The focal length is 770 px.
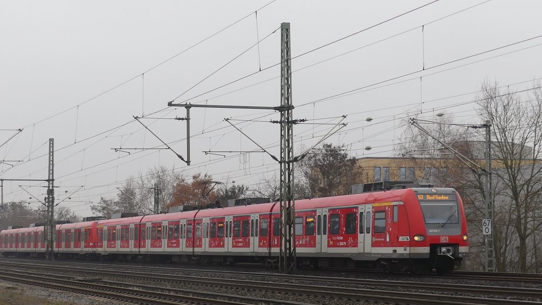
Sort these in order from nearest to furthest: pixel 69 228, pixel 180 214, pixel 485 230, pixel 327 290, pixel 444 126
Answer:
pixel 327 290, pixel 485 230, pixel 180 214, pixel 444 126, pixel 69 228

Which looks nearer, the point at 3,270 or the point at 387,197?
the point at 387,197

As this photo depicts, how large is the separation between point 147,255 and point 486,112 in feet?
78.1

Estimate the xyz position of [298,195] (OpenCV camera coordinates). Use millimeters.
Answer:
(2341, 3635, 65046)

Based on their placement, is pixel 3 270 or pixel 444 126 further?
pixel 444 126

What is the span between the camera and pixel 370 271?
31.7m

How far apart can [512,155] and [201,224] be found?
18.0 metres

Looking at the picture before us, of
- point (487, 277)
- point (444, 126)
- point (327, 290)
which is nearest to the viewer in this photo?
point (327, 290)

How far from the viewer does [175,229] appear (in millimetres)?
46433

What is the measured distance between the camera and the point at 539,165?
45.8 meters

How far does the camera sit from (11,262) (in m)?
57.1

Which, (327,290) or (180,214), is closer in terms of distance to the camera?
(327,290)

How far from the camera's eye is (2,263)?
56.0 meters

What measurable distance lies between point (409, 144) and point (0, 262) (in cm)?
3240

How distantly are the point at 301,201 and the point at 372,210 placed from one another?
20.0ft

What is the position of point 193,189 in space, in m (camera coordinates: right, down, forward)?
(-7.77, 3.69, 77.56)

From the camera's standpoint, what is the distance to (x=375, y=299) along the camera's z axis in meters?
17.8

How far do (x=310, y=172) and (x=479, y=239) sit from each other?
19.4m

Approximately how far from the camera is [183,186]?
77.8 meters

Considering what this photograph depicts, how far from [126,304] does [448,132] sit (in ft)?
124

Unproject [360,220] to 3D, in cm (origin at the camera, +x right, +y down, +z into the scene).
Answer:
(331, 252, 2882)

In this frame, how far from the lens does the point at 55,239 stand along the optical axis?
2777 inches

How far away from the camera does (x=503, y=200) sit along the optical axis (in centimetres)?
4796
